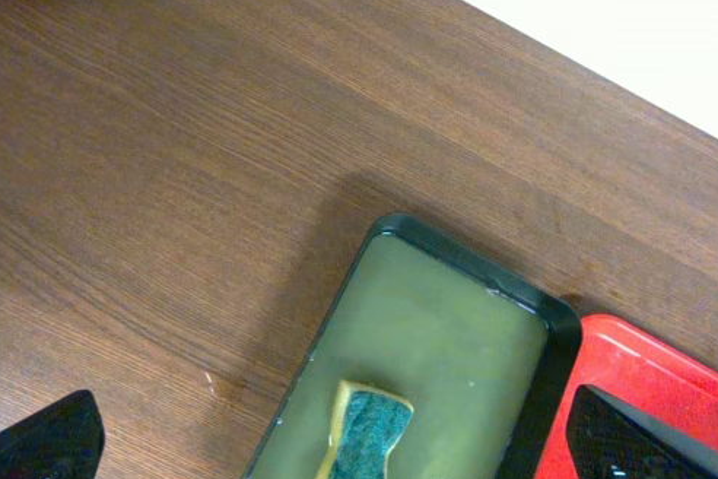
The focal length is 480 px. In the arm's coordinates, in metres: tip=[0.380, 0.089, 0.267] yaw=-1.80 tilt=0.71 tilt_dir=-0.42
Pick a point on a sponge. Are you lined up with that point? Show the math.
Sponge: at (371, 418)
Going straight down, the gripper lands at: (277, 374)
Offset right in the picture ~ 0.067 m
Offset up in the picture ~ -0.029 m
Picture right, in the arm's axes = (cos(yaw), sin(yaw)) = (cos(-1.80), sin(-1.80)) = (-0.227, -0.974)
Picture up, in the arm's axes = (-sin(yaw), cos(yaw)) = (0.974, -0.227)
Move = offset right * picture right + offset up * picture up = 0.067 * (-0.227, -0.974) + (-0.029) * (0.974, -0.227) = (-0.043, -0.059) m
Target = tip + move = (0.380, 0.089) + (-0.043, -0.059) = (0.337, 0.030) m
Distance to move = sqrt((-0.043)**2 + (-0.059)**2) = 0.073 m
Lined up (within 0.02 m)? 0.073 >= 0.02, so no
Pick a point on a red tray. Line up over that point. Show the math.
Red tray: at (626, 362)
Going straight down, the gripper lands at: (277, 374)
Offset right in the picture ~ 0.301 m
Offset up in the picture ~ 0.012 m
Picture right, in the arm's axes = (cos(yaw), sin(yaw)) = (cos(-1.80), sin(-1.80)) = (-0.227, -0.974)
Picture up, in the arm's axes = (-sin(yaw), cos(yaw)) = (0.974, -0.227)
Move = offset right * picture right + offset up * picture up = 0.301 * (-0.227, -0.974) + 0.012 * (0.974, -0.227) = (-0.057, -0.296) m
Target = tip + move = (0.380, 0.089) + (-0.057, -0.296) = (0.323, -0.207) m
Distance to move = sqrt((-0.057)**2 + (-0.296)**2) = 0.301 m
Lined up to begin with (within 0.02 m)? 0.301 >= 0.02, so no
